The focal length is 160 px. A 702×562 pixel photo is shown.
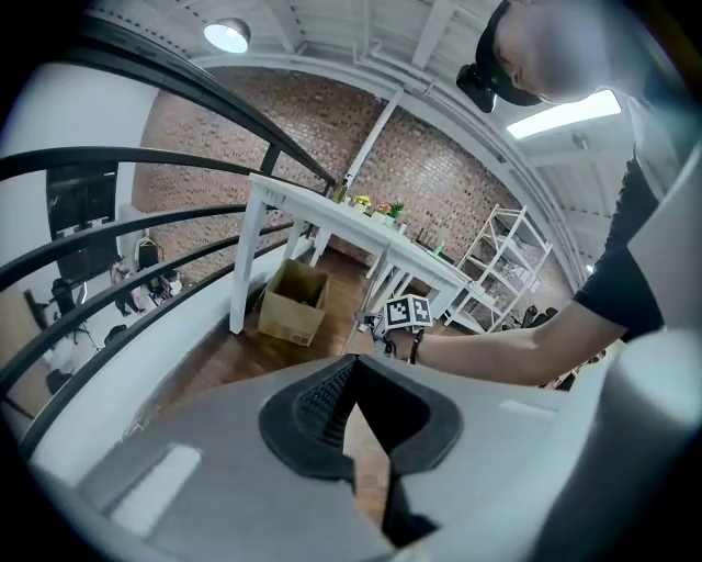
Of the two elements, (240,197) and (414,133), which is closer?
(414,133)

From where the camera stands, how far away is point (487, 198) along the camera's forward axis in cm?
187.8

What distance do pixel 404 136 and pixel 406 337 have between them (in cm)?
242.7

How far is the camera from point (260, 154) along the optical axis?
5.928 ft

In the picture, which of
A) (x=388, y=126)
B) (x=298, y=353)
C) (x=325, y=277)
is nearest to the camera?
(x=298, y=353)

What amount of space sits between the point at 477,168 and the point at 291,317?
2.858 metres

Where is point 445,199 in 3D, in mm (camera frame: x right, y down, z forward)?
(1280, -1074, 1962)

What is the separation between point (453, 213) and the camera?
79.73 inches

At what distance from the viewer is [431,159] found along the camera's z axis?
5.833 feet

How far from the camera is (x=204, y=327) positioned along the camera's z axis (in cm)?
58.1

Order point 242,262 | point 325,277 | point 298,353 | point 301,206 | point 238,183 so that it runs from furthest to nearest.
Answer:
point 238,183 → point 325,277 → point 298,353 → point 242,262 → point 301,206

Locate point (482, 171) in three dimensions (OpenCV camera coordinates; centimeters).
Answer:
(184.3, -150.5, 174.7)

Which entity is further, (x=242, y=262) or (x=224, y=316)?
(x=224, y=316)

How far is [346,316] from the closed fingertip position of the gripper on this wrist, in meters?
1.152

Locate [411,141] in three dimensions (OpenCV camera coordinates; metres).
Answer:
(0.770, -1.762, 1.705)

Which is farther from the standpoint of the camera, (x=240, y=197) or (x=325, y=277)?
(x=240, y=197)

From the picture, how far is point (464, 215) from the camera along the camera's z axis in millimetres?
2018

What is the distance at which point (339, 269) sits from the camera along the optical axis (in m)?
1.928

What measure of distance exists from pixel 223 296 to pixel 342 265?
150.2 centimetres

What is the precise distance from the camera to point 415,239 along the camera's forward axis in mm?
2205

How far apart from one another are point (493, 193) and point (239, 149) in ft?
12.310

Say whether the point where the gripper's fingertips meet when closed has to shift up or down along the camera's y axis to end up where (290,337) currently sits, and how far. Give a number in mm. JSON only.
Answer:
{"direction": "down", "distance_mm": 250}

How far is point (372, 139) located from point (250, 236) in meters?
1.988

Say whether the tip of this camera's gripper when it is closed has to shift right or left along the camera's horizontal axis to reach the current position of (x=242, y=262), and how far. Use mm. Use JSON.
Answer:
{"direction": "left", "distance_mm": 415}

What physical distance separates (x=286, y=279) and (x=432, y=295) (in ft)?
2.978

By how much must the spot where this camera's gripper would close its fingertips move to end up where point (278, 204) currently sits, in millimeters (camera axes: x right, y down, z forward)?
(-230, -273, 340)

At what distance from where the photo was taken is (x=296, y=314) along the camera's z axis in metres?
0.720
